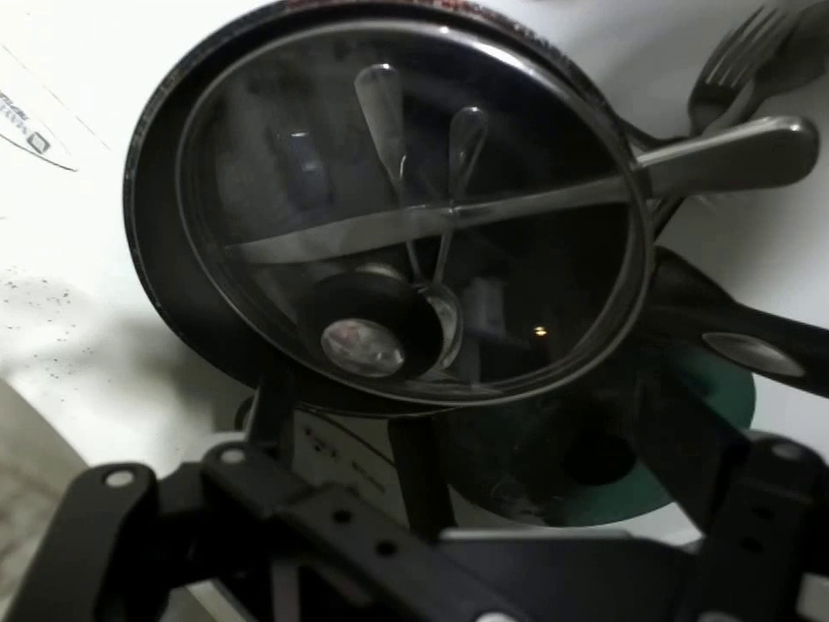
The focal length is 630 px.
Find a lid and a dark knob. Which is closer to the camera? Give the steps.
Lid: pixel (559, 286), depth ≈ 25.2 cm
Dark knob: pixel (365, 342), depth ≈ 21.8 cm
Compare the depths: 21.8 < 25.2
Closer: dark knob
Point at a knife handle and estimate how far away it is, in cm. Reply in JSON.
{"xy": [732, 164], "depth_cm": 19.7}
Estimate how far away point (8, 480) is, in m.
0.597
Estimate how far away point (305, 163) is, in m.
0.255
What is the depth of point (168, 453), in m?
0.409
